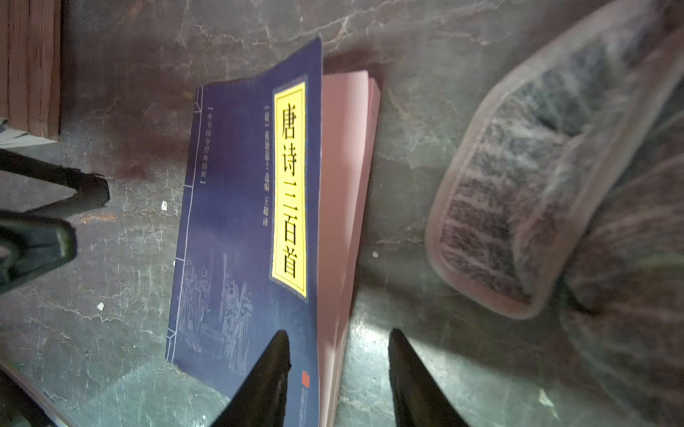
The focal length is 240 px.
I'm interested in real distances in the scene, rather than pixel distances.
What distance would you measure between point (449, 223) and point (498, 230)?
2.2 centimetres

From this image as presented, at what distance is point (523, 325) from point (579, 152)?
7.4 centimetres

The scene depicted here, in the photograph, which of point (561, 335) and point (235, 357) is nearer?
point (561, 335)

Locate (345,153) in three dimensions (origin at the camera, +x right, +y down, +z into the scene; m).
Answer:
(0.004, -0.027, 0.119)

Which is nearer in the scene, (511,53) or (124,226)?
(511,53)

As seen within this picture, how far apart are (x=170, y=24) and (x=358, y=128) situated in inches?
7.63

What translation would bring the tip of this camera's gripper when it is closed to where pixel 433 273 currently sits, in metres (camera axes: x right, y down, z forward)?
(0.049, -0.020, 0.030)

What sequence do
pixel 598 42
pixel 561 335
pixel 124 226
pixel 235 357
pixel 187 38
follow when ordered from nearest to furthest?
pixel 598 42
pixel 561 335
pixel 235 357
pixel 187 38
pixel 124 226

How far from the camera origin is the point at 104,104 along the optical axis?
22.1 cm

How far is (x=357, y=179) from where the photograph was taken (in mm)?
118

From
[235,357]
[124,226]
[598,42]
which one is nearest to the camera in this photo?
[598,42]

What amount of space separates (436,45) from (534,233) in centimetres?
9.8

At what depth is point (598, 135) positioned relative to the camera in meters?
0.08

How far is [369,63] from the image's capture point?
0.451 feet

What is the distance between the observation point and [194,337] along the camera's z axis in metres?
0.16

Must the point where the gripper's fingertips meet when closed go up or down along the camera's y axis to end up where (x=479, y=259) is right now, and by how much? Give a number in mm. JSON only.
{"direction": "up", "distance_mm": 28}

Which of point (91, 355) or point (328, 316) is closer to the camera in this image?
point (328, 316)

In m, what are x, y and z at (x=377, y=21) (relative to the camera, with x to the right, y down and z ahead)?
(0.023, -0.100, 0.136)

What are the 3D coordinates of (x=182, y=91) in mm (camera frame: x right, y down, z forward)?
(-122, -87, 187)

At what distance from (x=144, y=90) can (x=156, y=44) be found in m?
0.04

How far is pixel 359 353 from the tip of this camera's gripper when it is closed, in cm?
5.0

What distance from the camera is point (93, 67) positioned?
0.743 feet

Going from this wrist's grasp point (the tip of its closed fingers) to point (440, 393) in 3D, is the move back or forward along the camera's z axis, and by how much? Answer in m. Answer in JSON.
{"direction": "back", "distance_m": 0.031}

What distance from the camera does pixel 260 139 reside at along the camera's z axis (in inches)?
5.52

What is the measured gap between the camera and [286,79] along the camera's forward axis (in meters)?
0.12

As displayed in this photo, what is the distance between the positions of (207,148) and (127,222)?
0.11 meters

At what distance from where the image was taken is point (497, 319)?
115mm
